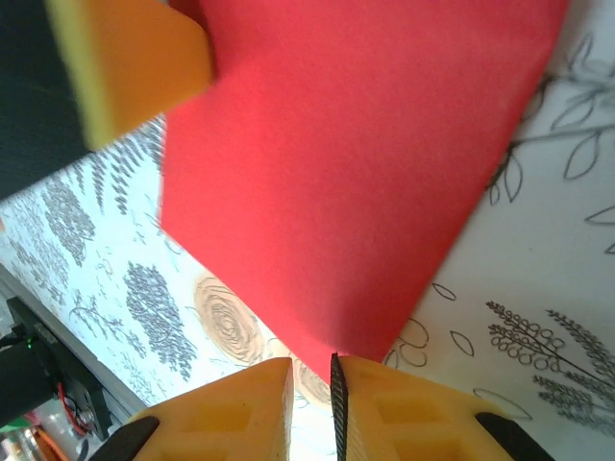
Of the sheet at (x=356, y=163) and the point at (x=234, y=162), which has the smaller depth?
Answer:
The sheet at (x=356, y=163) is closer to the camera.
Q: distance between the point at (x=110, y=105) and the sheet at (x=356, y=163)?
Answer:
I get 5.0 cm.
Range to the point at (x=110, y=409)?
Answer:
Looks like 31.3 cm.
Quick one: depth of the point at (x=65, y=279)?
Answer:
About 26.1 cm.
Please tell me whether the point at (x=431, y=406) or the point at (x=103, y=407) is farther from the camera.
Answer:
The point at (x=103, y=407) is farther.
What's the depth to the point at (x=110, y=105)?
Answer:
Depth: 7.2 cm.
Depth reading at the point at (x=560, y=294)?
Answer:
Maybe 6.4 cm.
